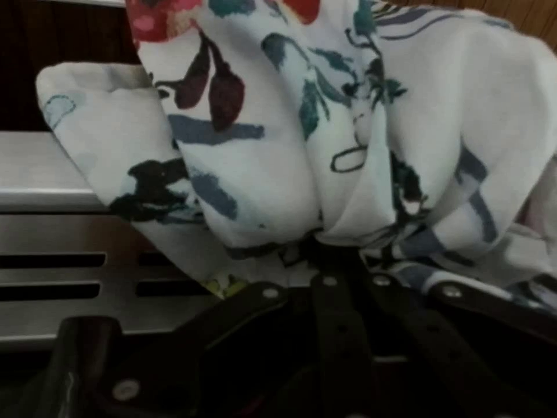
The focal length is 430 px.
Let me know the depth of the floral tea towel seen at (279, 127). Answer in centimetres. 11.4 cm
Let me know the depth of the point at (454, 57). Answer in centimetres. 12.3 cm
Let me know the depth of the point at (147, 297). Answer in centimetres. 16.6 cm
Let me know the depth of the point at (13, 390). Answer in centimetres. 14.2 cm
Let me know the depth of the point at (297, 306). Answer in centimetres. 12.3 cm
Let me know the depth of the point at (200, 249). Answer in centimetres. 13.6 cm
